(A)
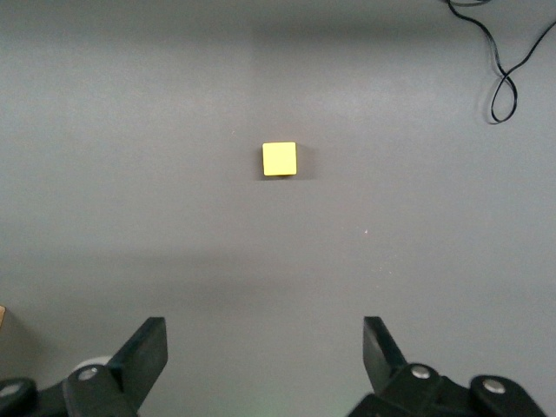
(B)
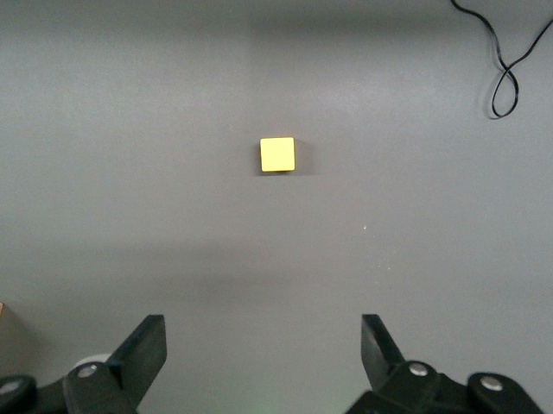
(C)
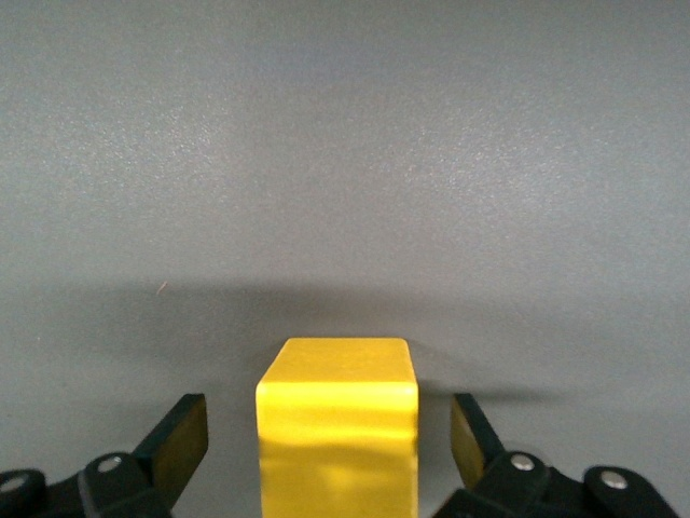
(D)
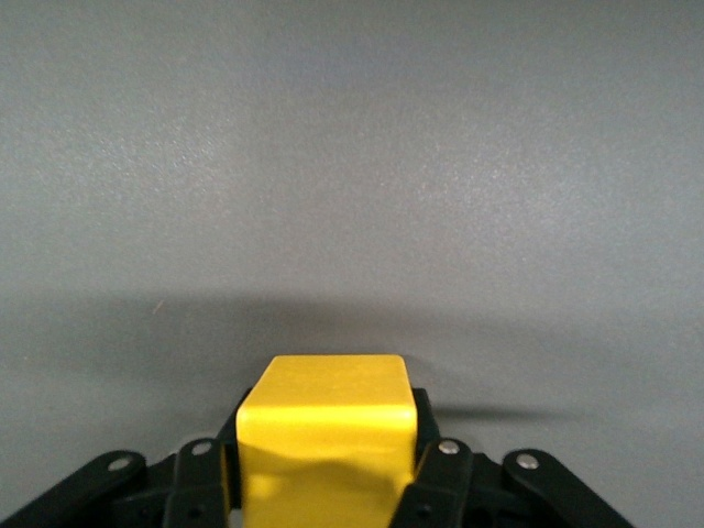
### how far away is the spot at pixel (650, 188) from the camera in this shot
about 161 mm

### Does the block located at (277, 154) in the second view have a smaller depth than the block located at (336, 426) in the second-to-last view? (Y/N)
N

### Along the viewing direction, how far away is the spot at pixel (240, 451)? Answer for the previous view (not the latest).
about 179 mm

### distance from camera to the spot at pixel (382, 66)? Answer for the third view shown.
about 165 mm

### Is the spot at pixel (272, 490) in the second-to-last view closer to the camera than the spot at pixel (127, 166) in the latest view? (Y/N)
Y

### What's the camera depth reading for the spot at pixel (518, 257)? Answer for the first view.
about 578 mm

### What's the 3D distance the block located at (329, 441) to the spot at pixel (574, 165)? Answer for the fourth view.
about 133 mm

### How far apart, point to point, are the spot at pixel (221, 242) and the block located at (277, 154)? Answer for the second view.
about 195 mm

